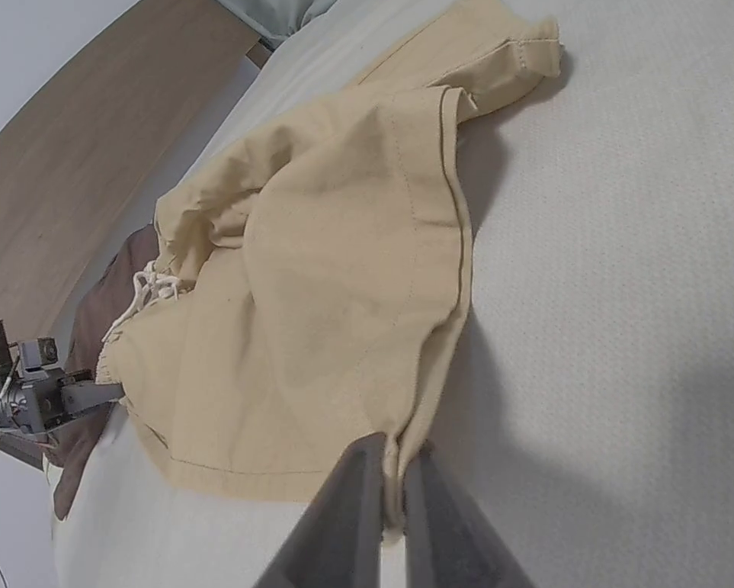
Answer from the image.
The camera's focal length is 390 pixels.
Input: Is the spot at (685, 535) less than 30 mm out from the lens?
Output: No
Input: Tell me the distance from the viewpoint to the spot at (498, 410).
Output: The camera is 11.9 cm from the spot at (498, 410).
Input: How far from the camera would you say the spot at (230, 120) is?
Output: Roughly 92.6 cm from the viewpoint.
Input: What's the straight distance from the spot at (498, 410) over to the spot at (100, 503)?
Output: My estimate is 40.8 cm.
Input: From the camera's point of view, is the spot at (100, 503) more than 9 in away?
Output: Yes
